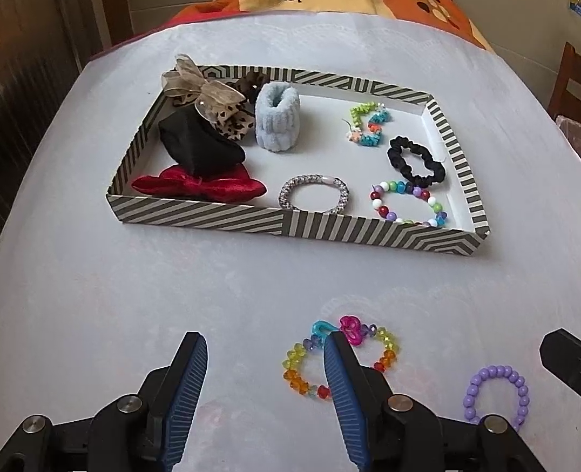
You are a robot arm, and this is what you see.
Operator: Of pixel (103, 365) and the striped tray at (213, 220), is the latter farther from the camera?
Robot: yes
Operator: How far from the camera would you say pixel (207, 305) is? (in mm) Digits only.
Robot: 234
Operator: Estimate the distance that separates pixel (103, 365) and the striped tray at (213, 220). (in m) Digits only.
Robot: 0.141
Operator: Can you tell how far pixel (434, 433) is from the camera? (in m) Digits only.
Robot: 0.063
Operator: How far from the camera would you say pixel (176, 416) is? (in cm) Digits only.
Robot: 7.3
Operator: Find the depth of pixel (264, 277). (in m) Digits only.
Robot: 0.251
